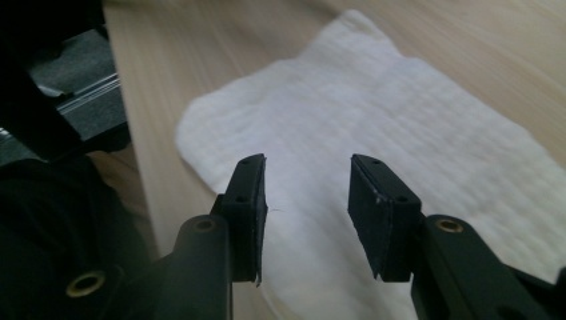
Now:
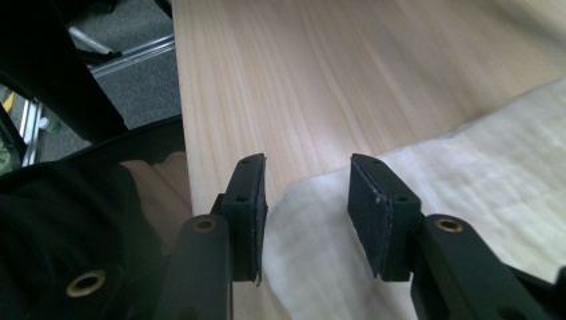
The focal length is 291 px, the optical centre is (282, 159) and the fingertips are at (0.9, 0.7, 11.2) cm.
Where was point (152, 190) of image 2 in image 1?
[112, 168]
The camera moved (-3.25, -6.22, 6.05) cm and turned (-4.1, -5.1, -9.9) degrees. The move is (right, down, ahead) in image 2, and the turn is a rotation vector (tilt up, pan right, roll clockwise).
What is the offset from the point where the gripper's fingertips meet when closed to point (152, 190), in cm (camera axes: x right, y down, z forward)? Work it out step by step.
Same point in image 1: (112, 168)
Lens distortion: small
Corrected for the turn = (112, 168) rotated by (4.1, 5.1, 9.9) degrees = (147, 121)
Shift in y = 121 − 190 = -69 px
Pixels from centre = 121 − 159 = -38 px
Depth = (focal length × move down − pixels from centre × move ahead) / shift = (291 × (-6.22) − (-38) × 6.05) / (-69) = (-1810.02 − (-229.9)) / (-69) = -1580.12 / (-69) = 22.9 cm
Right of the camera = (x − centre x) × depth / focal length = (152 − 282) × 22.9 / 291 = -10.2 cm
Down from the camera = (y − centre y) × depth / focal length = (190 − 159) × 22.9 / 291 = 2.4 cm
From the fingertips = (right, down, depth) − fingertips = (-10.2, 2.4, 22.9) − (0.9, 0.7, 11.2) = (-11.1, 1.7, 11.7) cm
Between the fingers? no
